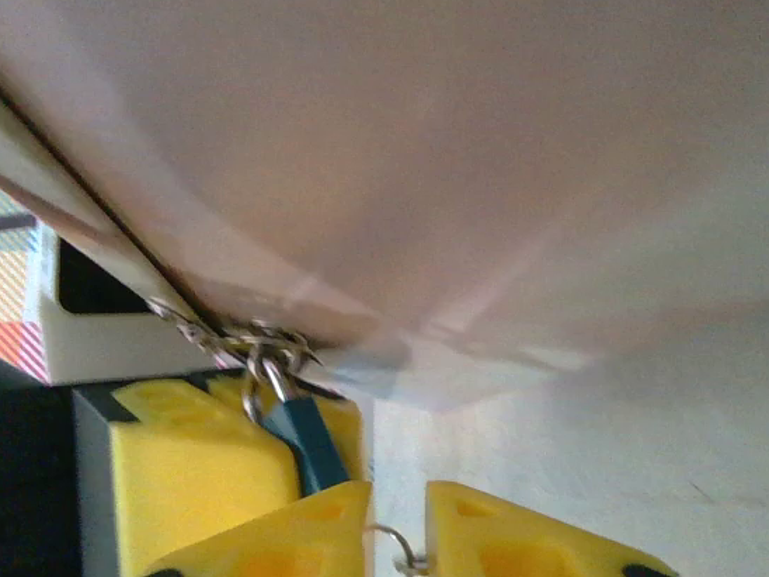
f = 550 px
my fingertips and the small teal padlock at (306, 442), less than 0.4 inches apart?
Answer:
No
